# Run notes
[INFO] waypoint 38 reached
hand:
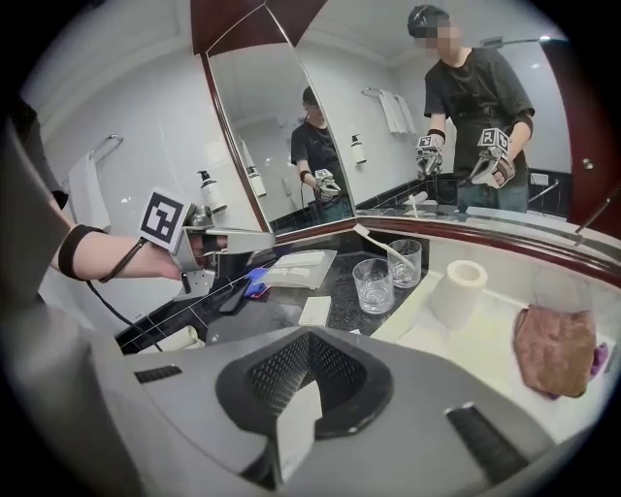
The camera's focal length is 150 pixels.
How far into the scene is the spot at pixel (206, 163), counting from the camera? 441 mm
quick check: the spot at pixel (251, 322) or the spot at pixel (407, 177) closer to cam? The spot at pixel (251, 322)
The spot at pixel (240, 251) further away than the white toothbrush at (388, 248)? No
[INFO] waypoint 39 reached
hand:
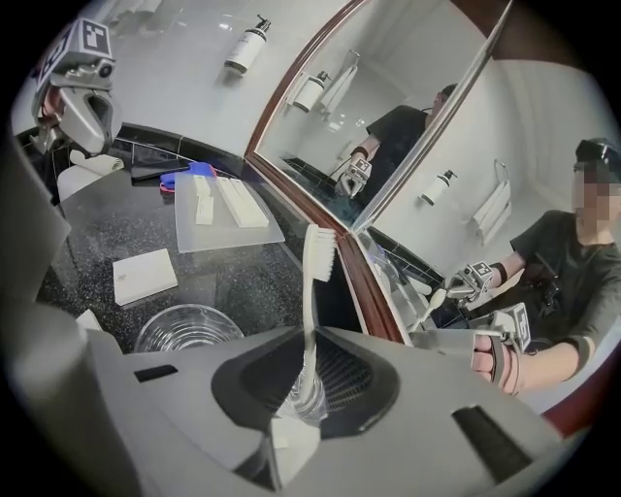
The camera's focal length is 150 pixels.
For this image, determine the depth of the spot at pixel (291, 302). 245 mm
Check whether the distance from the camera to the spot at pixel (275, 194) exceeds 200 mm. Yes
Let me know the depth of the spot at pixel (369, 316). 148 mm
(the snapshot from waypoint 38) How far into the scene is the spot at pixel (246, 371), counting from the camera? 49 mm
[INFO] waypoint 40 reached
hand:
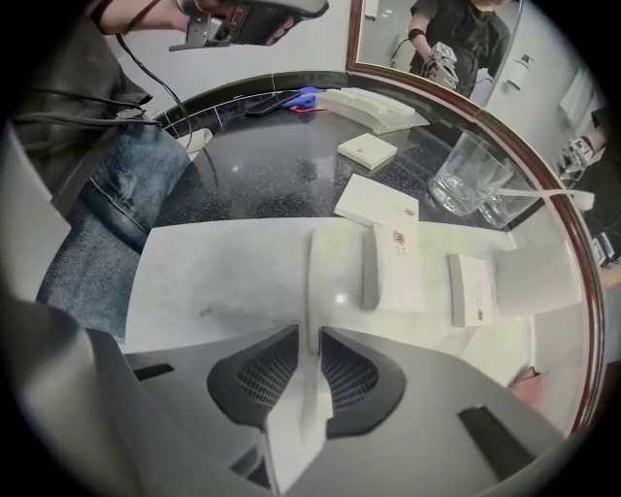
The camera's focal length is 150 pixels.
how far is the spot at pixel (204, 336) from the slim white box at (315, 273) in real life 119 mm
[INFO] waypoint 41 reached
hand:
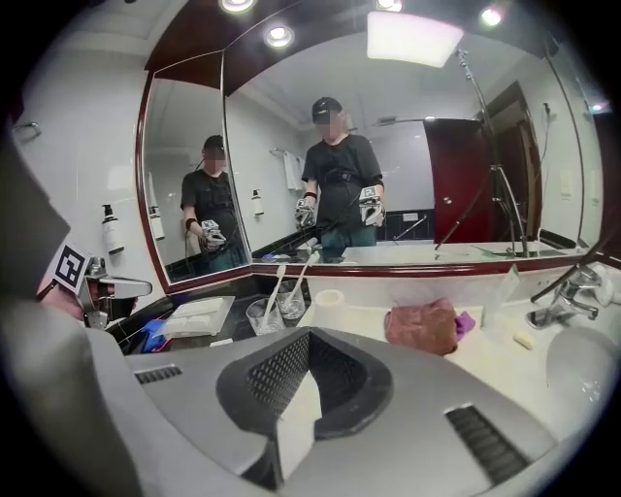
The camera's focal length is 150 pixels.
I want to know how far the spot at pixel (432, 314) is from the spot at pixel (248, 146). 1284 mm
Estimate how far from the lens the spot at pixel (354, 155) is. 806 mm
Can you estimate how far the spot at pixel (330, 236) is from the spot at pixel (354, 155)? 564 mm
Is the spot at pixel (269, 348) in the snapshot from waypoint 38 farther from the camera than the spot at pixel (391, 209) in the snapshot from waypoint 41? No
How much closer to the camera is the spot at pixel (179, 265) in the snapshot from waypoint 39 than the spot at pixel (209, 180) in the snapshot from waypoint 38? 256 mm
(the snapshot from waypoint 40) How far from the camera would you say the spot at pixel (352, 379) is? 68 mm
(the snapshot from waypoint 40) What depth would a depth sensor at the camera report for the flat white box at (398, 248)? 101 mm
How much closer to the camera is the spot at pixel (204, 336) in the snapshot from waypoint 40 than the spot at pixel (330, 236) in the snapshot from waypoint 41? 939 mm
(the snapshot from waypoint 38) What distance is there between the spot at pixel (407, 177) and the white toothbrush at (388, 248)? 1164 mm
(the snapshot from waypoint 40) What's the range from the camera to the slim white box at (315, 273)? 126 mm
